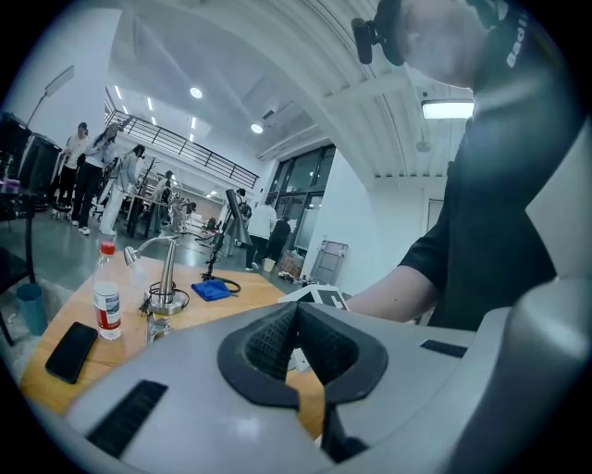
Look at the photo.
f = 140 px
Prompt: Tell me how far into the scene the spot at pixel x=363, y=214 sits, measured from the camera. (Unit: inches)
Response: ~104.6 inches.

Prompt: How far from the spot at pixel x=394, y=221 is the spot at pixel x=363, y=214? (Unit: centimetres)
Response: ~63.5 centimetres.

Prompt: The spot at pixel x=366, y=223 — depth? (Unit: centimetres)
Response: ~256.5 centimetres.

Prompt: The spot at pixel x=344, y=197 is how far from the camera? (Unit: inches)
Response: ~119.0 inches.

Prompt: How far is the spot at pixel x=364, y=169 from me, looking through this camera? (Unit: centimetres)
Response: ~219.9 centimetres.

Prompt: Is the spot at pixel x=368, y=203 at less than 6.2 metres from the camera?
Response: Yes.

